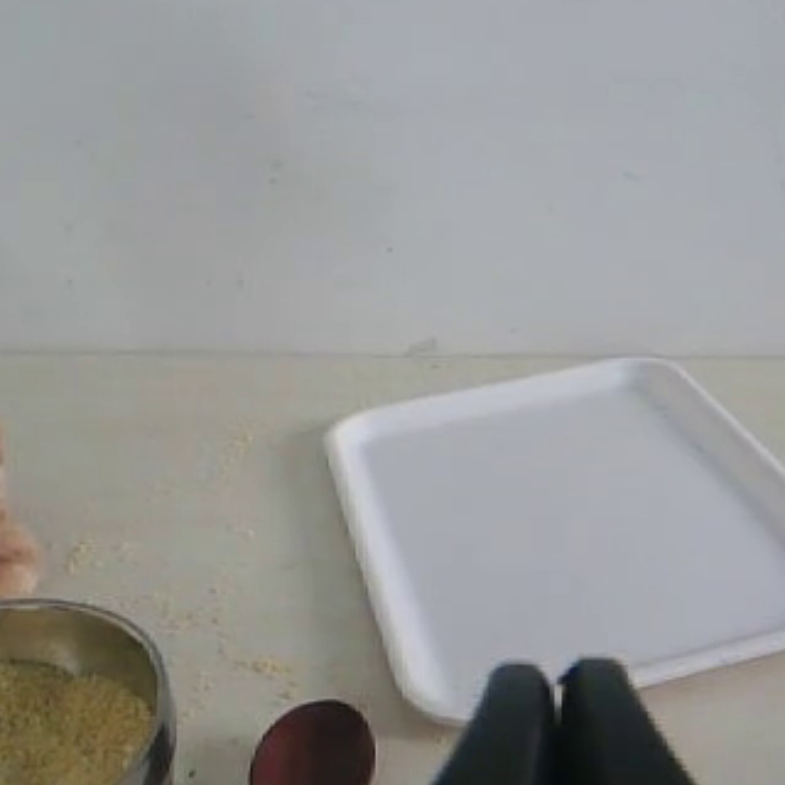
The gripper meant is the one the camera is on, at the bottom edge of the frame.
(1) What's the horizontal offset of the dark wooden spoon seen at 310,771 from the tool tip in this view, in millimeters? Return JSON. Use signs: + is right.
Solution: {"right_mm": -81}
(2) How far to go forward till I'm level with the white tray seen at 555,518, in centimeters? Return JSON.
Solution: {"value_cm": 39.8}
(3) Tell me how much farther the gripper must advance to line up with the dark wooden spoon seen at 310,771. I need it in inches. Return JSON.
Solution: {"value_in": 9.3}
